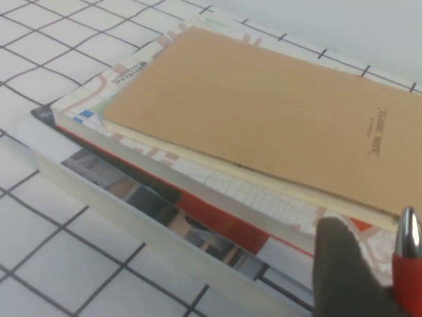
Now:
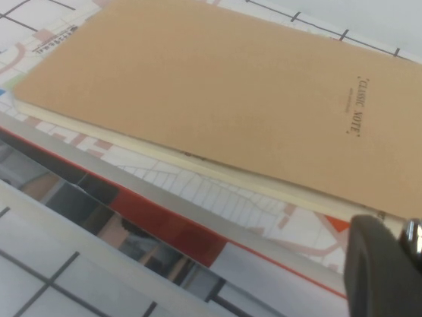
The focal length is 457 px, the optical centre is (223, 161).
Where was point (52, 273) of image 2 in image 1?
[126, 258]
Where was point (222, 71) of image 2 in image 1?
[265, 101]
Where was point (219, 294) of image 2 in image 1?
[264, 275]
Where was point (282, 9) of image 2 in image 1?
[311, 46]
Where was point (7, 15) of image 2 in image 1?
[77, 48]
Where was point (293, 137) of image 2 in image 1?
[324, 155]
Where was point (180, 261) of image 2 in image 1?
[232, 249]
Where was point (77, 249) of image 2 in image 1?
[146, 240]
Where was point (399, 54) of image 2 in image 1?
[415, 88]
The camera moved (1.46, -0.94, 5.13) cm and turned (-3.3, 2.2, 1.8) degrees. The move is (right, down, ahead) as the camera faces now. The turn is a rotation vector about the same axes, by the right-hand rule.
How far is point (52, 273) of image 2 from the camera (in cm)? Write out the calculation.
Same point in image 1: (126, 258)
Lens distortion: small
Corrected for the turn = (126, 258) rotated by (3.3, -2.2, -1.8) degrees = (111, 235)
Parallax in x = 111 - 52 = 59 px
Pixels from centre = 111 - 223 = -112 px
Depth = (focal length * move right - pixels from centre * move ahead) / parallax = (457 * 1.46 - (-112) * 5.13) / 59 = (667.22 - (-574.56)) / 59 = 1241.78 / 59 = 21.0 cm
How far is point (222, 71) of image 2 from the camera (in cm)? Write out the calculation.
Same point in image 1: (265, 101)
Lens distortion: small
Corrected for the turn = (265, 101) rotated by (3.3, -2.2, -1.8) degrees = (245, 73)
Parallax in x = 245 - 222 = 23 px
Pixels from centre = 245 - 223 = 22 px
Depth = (focal length * move right - pixels from centre * move ahead) / parallax = (457 * 1.46 - 22 * 5.13) / 23 = (667.22 - 112.86) / 23 = 554.36 / 23 = 24.1 cm
